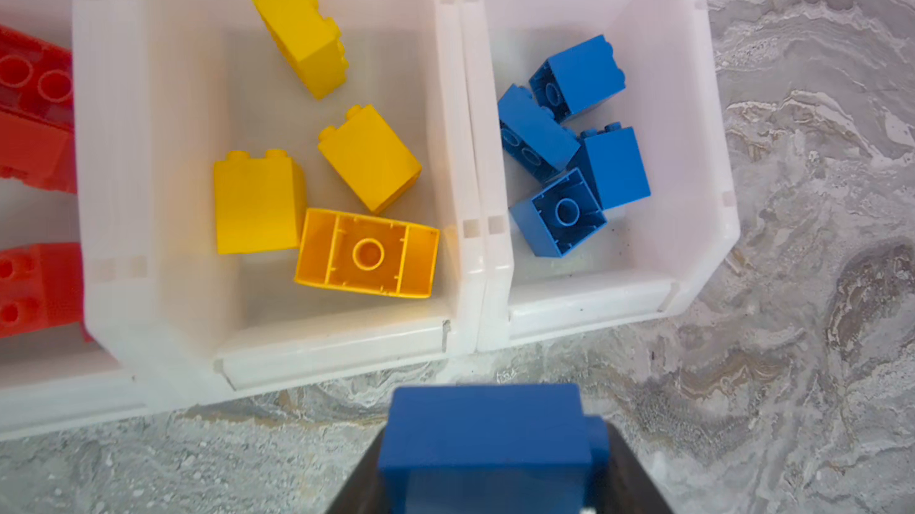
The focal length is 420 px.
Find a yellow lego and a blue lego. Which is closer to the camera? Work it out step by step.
Yellow lego: at (304, 34), depth: about 18.1 cm
Blue lego: at (577, 78), depth: about 22.9 cm
Depths: 18.1 < 22.9
Closer to the camera: yellow lego
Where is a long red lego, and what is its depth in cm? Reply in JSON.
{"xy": [31, 65], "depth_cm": 18.1}
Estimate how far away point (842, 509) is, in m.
0.285
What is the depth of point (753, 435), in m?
0.274
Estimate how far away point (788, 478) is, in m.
0.278
